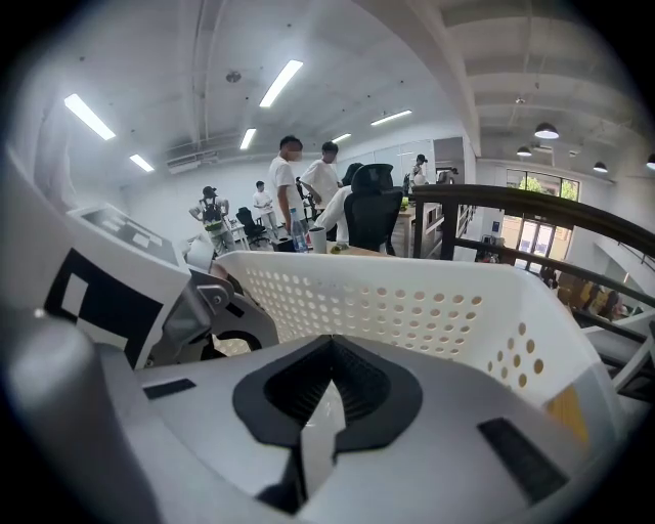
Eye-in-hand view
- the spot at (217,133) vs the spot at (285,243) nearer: The spot at (285,243)
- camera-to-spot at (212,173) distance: 147.6 in
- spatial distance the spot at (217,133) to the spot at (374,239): 210.5 in
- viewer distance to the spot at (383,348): 3.3 in
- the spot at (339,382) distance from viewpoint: 3.6 in
